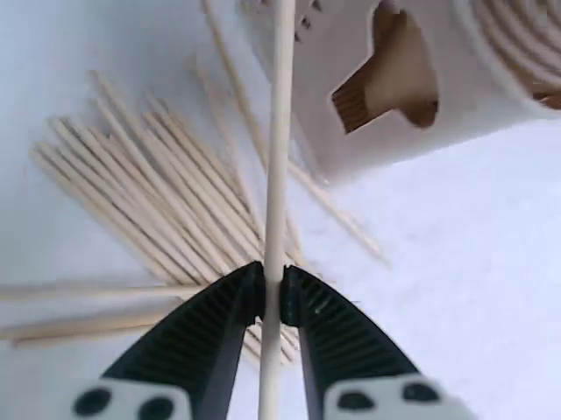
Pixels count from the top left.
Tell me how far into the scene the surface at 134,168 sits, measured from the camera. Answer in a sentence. In this image, the depth of the surface at 134,168 is roughly 9.2 inches.
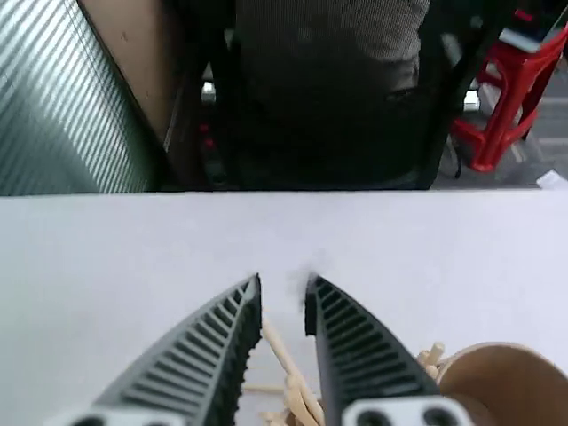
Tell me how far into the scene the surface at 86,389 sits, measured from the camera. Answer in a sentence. In this image, the depth of the surface at 86,389 is roughly 14.7 inches.
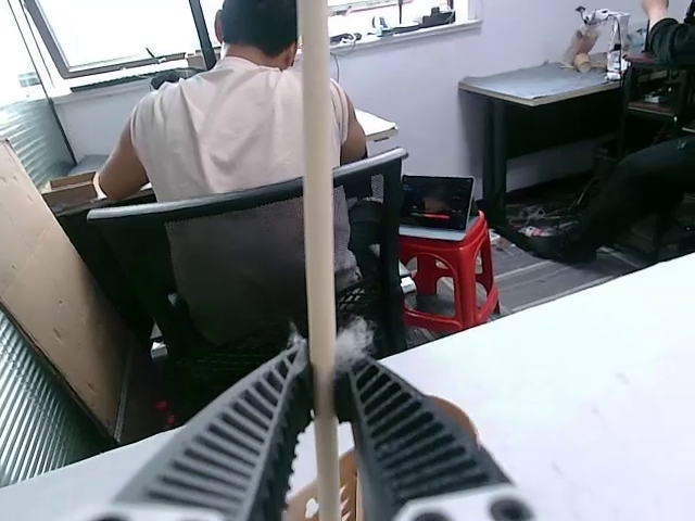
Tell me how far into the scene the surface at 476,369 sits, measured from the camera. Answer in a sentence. In this image, the depth of the surface at 476,369 is roughly 23.1 inches.
